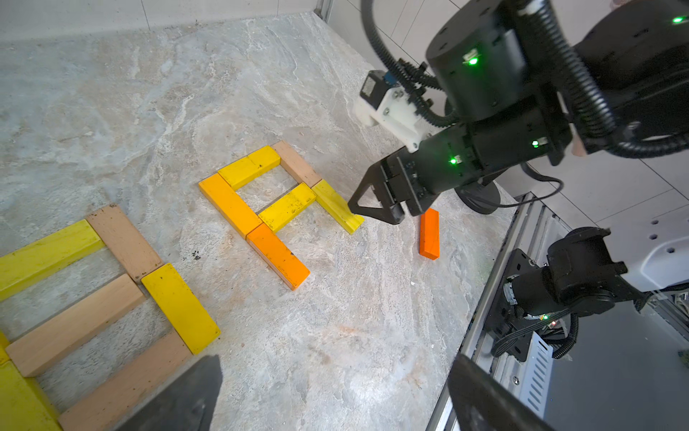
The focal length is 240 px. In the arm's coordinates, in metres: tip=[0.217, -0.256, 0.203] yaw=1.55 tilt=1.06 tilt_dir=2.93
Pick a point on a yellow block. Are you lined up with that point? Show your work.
Yellow block: at (190, 319)
Going straight down, the gripper lands at: (274, 377)
Offset right in the image: about -0.090 m
Offset up in the image: about 0.045 m
Image right, in the arm's axes = (cos(yaw), sin(yaw)) = (cos(1.55), sin(1.55)) = (0.021, 1.000)
Image up, in the arm's axes = (-sin(yaw), cos(yaw)) = (-1.000, 0.021)
Move = offset right * image right + offset up * image up = -0.090 * (0.021, 1.000) + 0.045 * (-1.000, 0.021) = (-0.047, -0.089) m
Target = tip + move = (0.217, -0.256) + (-0.047, -0.089) = (0.170, -0.345) m
Length of the move = sqrt((-0.047)^2 + (-0.089)^2) = 0.101 m
Lined up (within 0.02 m)? 0.101 >= 0.02, so no
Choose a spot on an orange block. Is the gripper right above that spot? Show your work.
Orange block: at (262, 238)
Going straight down, the gripper lands at: (274, 377)
Offset right in the image: about -0.036 m
Offset up in the image: about 0.138 m
Image right, in the arm's axes = (cos(yaw), sin(yaw)) = (cos(1.55), sin(1.55)) = (0.021, 1.000)
Image up, in the arm's axes = (-sin(yaw), cos(yaw)) = (-1.000, 0.021)
Move = offset right * image right + offset up * image up = -0.036 * (0.021, 1.000) + 0.138 * (-1.000, 0.021) = (-0.139, -0.033) m
Target = tip + move = (0.217, -0.256) + (-0.139, -0.033) = (0.078, -0.289) m
Length of the move = sqrt((-0.139)^2 + (-0.033)^2) = 0.143 m
Lined up (within 0.02 m)? 0.143 >= 0.02, so no
